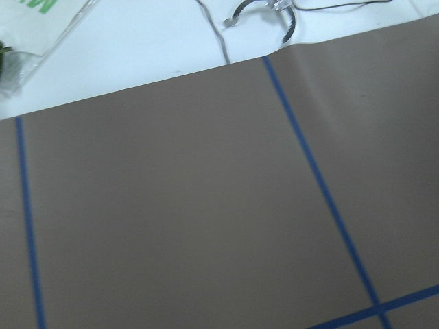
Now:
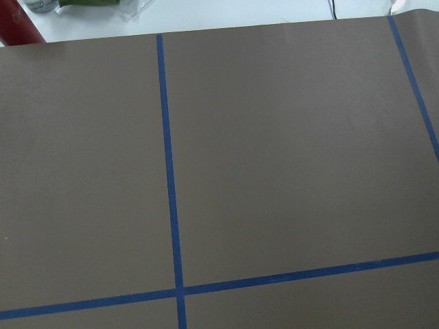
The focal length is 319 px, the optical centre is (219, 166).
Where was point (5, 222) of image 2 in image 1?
out of view
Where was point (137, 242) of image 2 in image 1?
out of view
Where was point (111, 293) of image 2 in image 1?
out of view
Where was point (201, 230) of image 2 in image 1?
out of view
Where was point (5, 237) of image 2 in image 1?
out of view
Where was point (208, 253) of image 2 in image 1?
out of view
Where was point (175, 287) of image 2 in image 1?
out of view
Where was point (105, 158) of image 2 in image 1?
out of view
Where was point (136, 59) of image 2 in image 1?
out of view
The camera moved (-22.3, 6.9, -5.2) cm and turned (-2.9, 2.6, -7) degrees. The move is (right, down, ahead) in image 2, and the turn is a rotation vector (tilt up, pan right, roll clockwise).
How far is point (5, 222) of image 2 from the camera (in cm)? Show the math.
In image 1: out of view, so can't triangulate
Depth by eye ≈ 41.4 cm
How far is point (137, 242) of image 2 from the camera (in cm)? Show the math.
In image 1: out of view, so can't triangulate
Depth by eye ≈ 41.5 cm
